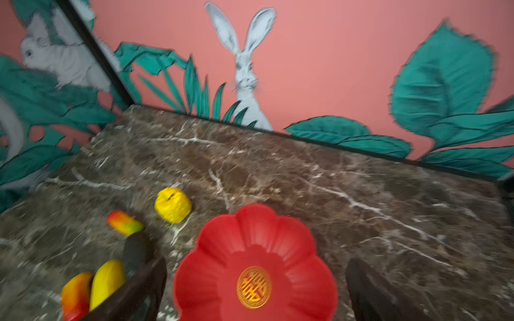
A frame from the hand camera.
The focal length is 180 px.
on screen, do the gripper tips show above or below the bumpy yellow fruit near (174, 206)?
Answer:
below
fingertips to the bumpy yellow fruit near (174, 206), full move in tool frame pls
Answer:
16.1 cm left, 15.1 cm down and 23.2 cm forward
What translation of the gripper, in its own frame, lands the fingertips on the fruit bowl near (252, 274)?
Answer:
0.2 cm left, 23.1 cm down and 14.9 cm forward
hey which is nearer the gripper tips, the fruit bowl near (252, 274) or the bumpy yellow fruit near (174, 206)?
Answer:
the fruit bowl
